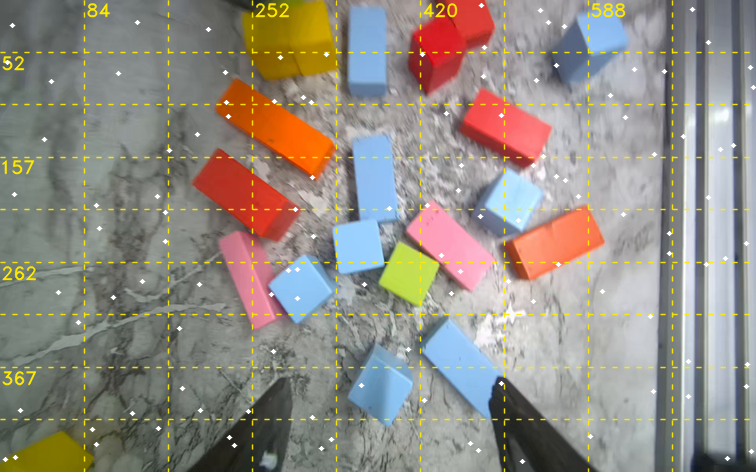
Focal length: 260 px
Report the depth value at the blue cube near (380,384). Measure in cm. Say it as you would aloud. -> sixteen centimetres
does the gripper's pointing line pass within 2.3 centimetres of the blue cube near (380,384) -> nope
